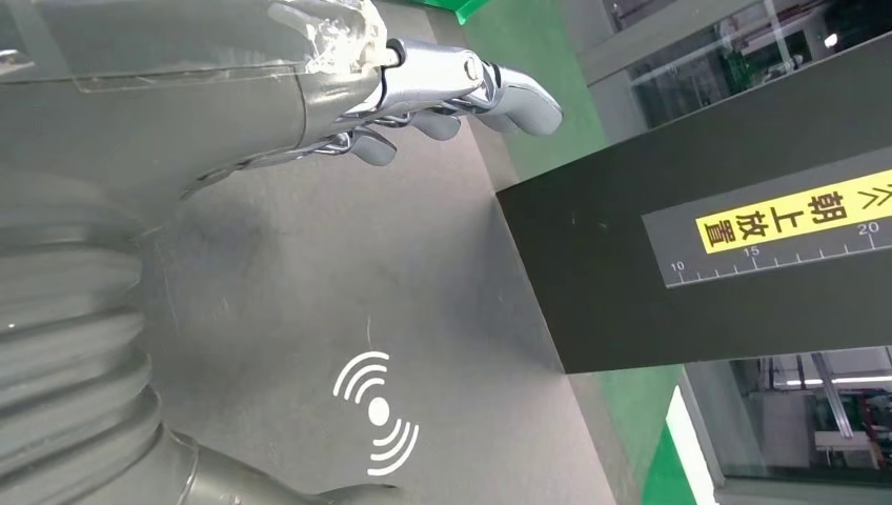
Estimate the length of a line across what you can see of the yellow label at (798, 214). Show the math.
True span: about 2.2 cm
Endpoints: (793, 194), (803, 234)
Span in pixels = sqrt((803 - 793)^2 + (234 - 194)^2) = 41 px
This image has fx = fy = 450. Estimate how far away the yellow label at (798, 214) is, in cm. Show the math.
Depth = focal length * true span / span in pixels = 450 * 2.2 / 41 = 24.1 cm
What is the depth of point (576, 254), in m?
0.311
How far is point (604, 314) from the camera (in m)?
0.313
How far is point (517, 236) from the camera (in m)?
0.335
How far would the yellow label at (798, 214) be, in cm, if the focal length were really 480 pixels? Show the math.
Depth = focal length * true span / span in pixels = 480 * 2.2 / 41 = 25.8 cm
